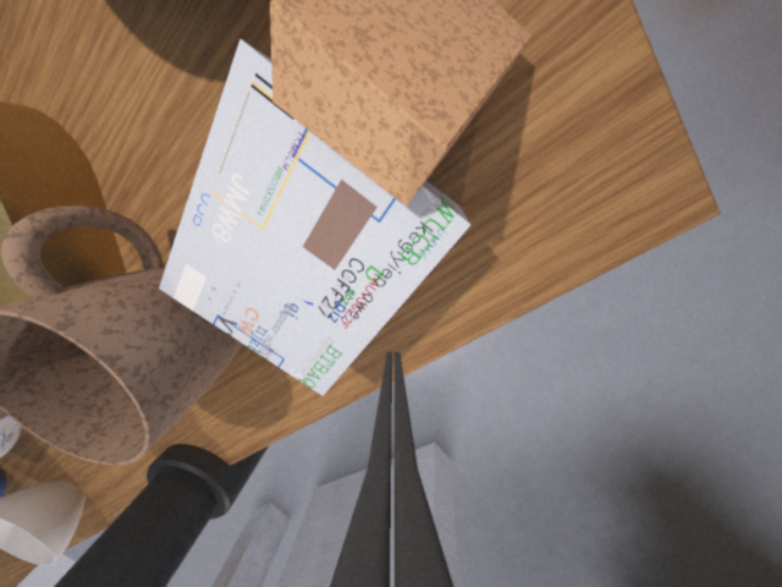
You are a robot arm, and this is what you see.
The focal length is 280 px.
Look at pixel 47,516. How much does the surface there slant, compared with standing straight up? roughly 23°
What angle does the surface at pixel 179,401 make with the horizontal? roughly 88°
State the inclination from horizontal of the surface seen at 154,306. roughly 87°
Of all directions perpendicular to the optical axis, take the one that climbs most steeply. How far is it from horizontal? roughly 25°
